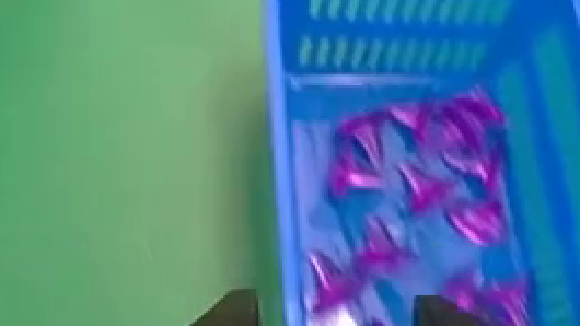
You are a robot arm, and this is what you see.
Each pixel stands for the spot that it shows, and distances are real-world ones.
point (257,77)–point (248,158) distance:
3.7 cm.
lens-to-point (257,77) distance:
29.2 cm.
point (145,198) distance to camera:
26.1 cm.
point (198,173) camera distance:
26.9 cm.
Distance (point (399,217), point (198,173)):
7.7 cm.
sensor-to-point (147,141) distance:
27.2 cm.
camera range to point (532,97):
27.2 cm.
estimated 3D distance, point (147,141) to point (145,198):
2.4 cm.
